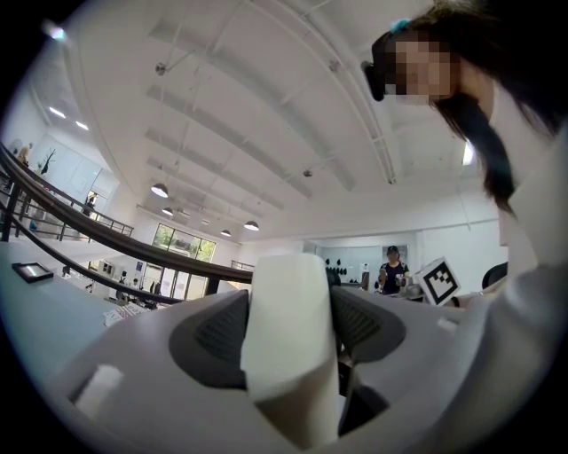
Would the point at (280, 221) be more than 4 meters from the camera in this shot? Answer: Yes
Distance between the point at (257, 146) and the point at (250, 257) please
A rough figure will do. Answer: About 4.8 meters
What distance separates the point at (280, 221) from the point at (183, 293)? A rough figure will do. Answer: About 5.7 meters
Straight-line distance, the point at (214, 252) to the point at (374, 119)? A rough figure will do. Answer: About 7.2 meters
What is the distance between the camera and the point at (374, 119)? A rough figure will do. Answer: About 1.5 meters
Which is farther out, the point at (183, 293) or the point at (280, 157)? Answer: The point at (183, 293)
